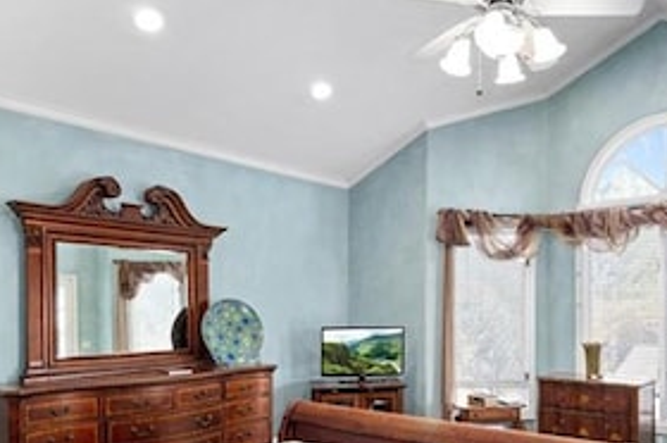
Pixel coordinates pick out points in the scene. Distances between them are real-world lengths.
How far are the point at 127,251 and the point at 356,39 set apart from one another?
2072 mm

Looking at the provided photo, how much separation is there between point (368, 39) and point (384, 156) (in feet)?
4.92

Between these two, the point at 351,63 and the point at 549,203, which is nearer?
the point at 351,63

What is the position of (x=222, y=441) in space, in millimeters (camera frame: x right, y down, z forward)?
(-732, 1522, 4410)

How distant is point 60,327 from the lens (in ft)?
13.7

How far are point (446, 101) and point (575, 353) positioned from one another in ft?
7.94

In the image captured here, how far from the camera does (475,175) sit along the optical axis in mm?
5716

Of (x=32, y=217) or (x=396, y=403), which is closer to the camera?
(x=32, y=217)

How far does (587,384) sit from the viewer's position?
4.57m

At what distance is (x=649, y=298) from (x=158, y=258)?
3811 millimetres

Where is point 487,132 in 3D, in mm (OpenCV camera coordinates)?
(1411, -780, 5789)

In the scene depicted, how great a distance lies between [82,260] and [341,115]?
2.17 meters

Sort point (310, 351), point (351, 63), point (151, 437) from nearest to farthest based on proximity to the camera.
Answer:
point (151, 437) < point (351, 63) < point (310, 351)

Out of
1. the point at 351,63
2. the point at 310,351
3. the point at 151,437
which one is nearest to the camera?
the point at 151,437

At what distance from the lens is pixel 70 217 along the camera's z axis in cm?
425

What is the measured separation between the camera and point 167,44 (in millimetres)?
4190

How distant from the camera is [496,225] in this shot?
5555 mm

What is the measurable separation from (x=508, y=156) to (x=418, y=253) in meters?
1.26

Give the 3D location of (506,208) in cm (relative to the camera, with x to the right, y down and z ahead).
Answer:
(159, -11, 572)

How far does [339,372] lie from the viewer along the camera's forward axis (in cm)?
529

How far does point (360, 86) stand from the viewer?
5.01 metres

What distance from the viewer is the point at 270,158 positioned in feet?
17.9

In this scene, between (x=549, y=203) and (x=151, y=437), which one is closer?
(x=151, y=437)
